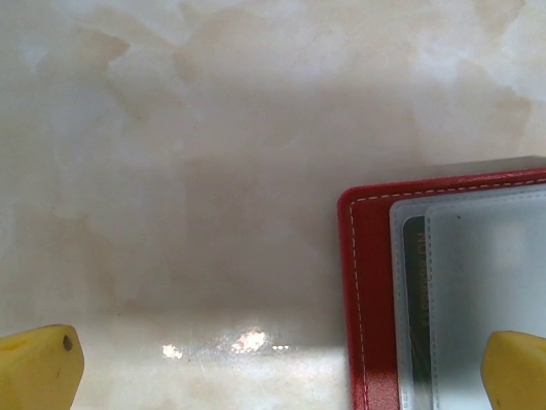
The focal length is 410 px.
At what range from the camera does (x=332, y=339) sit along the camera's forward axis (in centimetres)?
11.6

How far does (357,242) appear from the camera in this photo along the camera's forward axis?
105mm

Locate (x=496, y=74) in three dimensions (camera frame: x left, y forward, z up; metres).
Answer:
(-0.059, 0.104, 0.034)

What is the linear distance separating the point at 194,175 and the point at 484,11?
86 millimetres

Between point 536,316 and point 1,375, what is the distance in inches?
4.88

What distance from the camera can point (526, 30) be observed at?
10.2cm

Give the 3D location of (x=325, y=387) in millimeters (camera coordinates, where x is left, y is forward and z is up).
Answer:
(-15, 118, -53)

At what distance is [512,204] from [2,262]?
0.139 metres

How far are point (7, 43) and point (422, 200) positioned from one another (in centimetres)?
11.4

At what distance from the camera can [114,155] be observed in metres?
0.108

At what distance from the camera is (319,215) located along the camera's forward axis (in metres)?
0.110

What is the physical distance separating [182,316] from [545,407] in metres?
0.086

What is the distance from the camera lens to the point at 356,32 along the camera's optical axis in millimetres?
103

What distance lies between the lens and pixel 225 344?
116 mm

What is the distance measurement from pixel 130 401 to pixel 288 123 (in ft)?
0.302

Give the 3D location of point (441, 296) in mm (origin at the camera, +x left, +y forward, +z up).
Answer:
(-44, 106, -24)

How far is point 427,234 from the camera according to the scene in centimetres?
10.3

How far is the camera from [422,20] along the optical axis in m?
0.102
